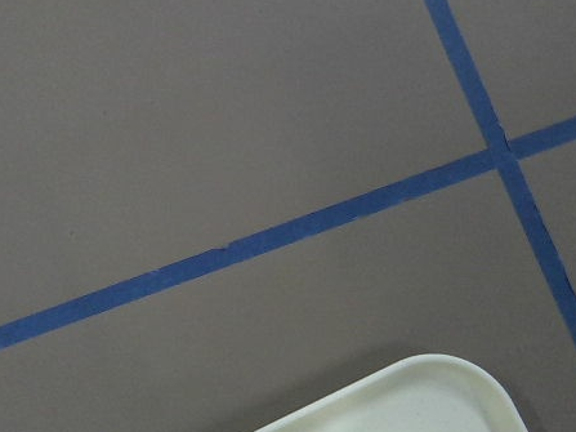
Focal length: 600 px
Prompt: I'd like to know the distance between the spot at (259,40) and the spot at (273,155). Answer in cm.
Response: 5.6 cm

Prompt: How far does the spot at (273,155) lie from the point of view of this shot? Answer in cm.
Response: 27.5 cm

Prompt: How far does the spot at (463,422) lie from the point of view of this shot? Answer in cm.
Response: 25.7 cm

